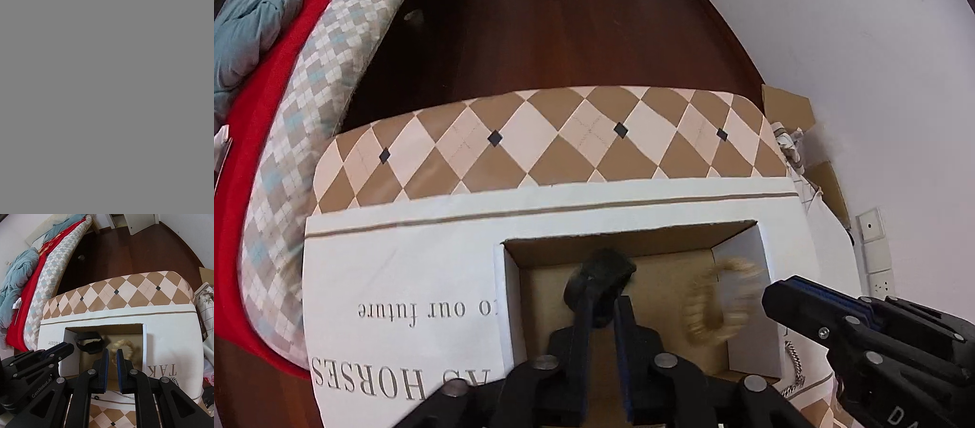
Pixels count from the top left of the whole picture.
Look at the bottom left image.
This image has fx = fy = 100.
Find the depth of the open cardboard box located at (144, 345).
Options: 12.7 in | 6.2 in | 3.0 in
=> 6.2 in
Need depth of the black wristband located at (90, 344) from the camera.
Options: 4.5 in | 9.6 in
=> 9.6 in
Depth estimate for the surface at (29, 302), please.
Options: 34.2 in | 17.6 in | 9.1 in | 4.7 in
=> 17.6 in
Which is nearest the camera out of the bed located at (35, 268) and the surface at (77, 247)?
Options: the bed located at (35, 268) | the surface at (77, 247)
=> the bed located at (35, 268)
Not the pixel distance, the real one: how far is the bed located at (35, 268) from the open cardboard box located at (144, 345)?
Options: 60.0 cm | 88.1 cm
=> 88.1 cm
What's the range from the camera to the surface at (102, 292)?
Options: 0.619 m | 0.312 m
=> 0.312 m
